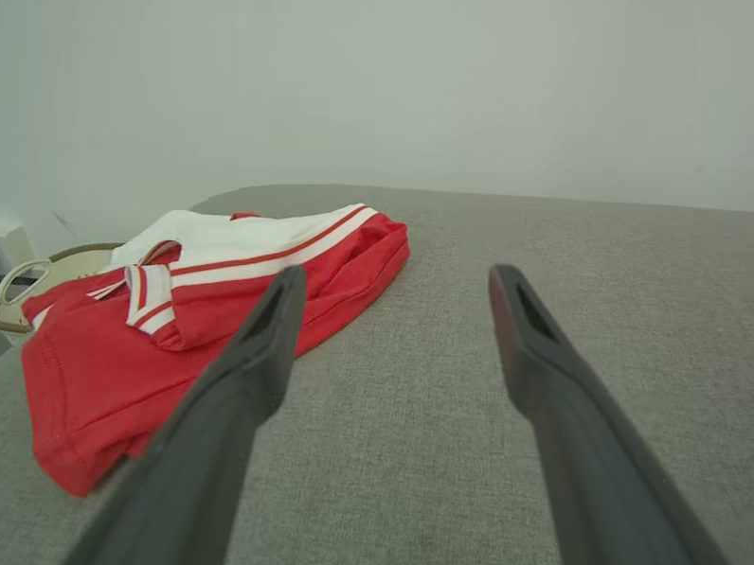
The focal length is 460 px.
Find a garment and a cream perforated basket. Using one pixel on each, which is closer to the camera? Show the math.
Garment: pixel (139, 322), depth ≈ 23.4 cm
Cream perforated basket: pixel (76, 263), depth ≈ 73.9 cm
Depths: 23.4 < 73.9
Closer: garment
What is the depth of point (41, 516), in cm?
19.2
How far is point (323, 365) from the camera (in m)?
0.253
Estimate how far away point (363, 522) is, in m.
0.185
